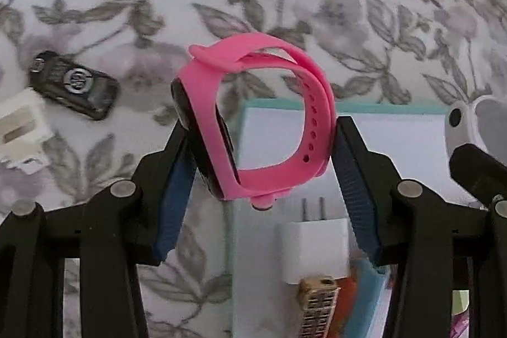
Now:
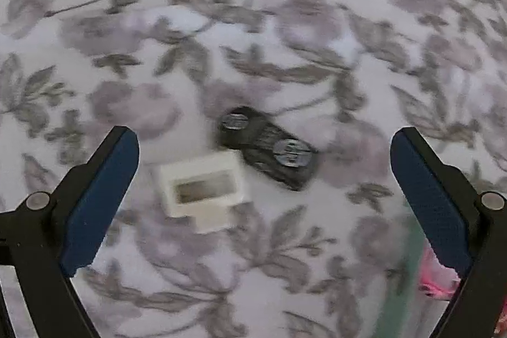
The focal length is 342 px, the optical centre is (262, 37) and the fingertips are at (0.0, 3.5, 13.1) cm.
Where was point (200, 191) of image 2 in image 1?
[11, 131]
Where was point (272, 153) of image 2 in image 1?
[63, 84]
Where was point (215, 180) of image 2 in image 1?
[20, 118]
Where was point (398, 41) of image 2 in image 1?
out of view
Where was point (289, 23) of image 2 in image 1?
out of view
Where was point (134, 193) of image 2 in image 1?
out of view
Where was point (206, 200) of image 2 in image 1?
[18, 139]
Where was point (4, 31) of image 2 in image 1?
out of view
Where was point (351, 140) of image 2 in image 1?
[150, 63]
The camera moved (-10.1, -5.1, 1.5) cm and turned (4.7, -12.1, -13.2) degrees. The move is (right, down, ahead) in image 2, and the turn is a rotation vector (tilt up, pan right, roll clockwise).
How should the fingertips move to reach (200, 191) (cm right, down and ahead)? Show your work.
Match in image 1: (11, 131)
Lens distortion: too large to triangulate
Estimated depth ≈ 19.0 cm
Right of the camera ≈ -3.8 cm
Down from the camera ≈ 9.3 cm
Offset = (right, down, depth) - fingertips = (-3.8, 9.3, 19.0) - (0.0, 3.5, 13.1) = (-3.8, 5.8, 5.9) cm
Would closing now pinch that exact spot? no
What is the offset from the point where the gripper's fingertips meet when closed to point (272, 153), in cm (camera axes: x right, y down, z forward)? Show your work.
Match in image 1: (63, 84)
Lens distortion: too large to triangulate
Estimated depth ≈ 20.6 cm
Right of the camera ≈ 0.6 cm
Down from the camera ≈ 7.3 cm
Offset = (right, down, depth) - fingertips = (0.6, 7.3, 20.6) - (0.0, 3.5, 13.1) = (0.6, 3.8, 7.5) cm
Would closing now pinch that exact spot? no
